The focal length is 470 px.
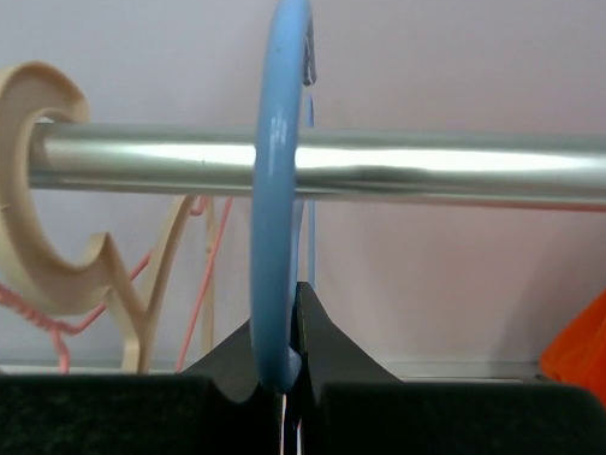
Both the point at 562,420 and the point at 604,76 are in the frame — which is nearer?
the point at 562,420

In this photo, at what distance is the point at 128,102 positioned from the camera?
0.422 meters

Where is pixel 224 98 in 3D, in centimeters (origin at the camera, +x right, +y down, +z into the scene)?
(-6.9, -11.4, 41.5)

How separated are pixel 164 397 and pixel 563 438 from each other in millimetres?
28

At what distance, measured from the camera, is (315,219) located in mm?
501

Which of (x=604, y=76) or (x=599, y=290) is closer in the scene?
(x=604, y=76)

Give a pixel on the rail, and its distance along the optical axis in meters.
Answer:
(449, 172), 0.106 meters

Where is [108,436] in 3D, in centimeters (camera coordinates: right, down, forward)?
(-1.3, 1.4, 3.1)

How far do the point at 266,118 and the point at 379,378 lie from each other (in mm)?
45

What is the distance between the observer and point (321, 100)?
412 mm

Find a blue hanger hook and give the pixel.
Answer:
(274, 160)

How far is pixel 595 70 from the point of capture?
0.383m

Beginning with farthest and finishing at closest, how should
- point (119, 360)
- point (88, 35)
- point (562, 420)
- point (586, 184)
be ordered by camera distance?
1. point (119, 360)
2. point (88, 35)
3. point (586, 184)
4. point (562, 420)

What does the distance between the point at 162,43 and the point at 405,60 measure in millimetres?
200

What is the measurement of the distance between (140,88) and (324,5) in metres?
0.175

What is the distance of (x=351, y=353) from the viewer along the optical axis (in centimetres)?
9.1

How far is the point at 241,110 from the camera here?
1.383ft

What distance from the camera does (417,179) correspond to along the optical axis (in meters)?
0.107

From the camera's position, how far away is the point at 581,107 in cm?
40.5
